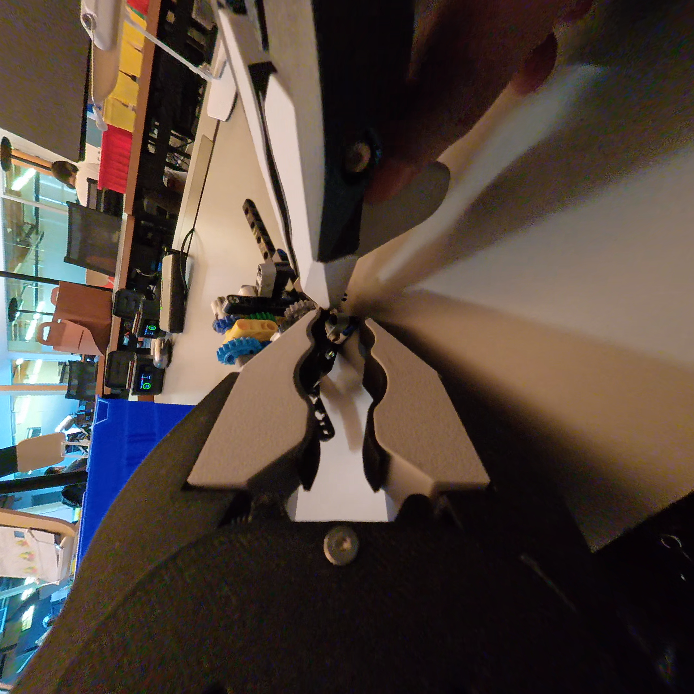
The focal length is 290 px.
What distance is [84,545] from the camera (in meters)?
0.230

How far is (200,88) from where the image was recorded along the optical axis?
1684 mm

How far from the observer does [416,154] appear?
7.3 cm

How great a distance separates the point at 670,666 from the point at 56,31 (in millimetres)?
578

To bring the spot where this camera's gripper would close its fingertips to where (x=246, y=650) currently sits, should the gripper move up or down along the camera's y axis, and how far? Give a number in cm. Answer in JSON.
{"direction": "down", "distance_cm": 5.6}

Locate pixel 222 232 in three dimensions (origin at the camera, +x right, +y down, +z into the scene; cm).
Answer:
(-15.9, -14.6, 37.2)

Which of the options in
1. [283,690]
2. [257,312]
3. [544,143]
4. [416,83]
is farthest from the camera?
[257,312]

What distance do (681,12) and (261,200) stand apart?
0.272m

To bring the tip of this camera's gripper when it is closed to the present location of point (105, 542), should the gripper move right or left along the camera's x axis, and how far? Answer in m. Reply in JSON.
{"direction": "left", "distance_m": 0.045}

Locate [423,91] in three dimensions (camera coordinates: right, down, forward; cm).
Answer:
(1.6, -5.4, 6.2)

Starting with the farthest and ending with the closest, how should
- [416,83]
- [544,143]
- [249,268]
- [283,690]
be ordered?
1. [249,268]
2. [544,143]
3. [416,83]
4. [283,690]

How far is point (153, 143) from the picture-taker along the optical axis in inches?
57.96

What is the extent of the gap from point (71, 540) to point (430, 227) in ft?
3.811

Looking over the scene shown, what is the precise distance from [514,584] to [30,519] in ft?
3.744

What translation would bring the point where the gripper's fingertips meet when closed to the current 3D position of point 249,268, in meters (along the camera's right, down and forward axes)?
(-0.097, -0.064, 0.138)

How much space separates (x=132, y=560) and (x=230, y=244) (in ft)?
1.144

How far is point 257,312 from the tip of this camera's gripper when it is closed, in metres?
0.049

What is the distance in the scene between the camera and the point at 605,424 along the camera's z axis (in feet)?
0.264

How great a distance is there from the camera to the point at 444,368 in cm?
11.9

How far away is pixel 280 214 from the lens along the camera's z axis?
0.113m

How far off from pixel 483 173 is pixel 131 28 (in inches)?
68.48

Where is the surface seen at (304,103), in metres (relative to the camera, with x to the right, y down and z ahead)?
(-0.007, -0.042, 0.050)

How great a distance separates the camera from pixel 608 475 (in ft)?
0.260

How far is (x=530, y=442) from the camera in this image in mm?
94

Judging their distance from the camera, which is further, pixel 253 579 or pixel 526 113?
pixel 526 113

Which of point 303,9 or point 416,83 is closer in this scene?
point 303,9
